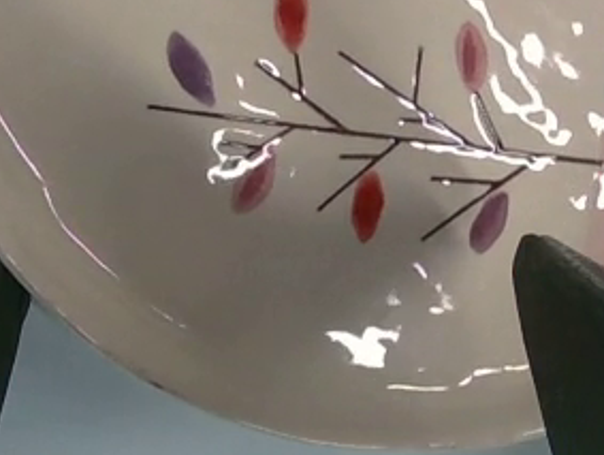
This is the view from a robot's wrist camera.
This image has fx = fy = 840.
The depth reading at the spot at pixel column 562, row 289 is thirteen centimetres.
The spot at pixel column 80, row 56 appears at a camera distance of twelve centimetres.
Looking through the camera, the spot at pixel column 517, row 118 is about fifteen centimetres away.
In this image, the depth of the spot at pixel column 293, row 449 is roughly seventeen centimetres.
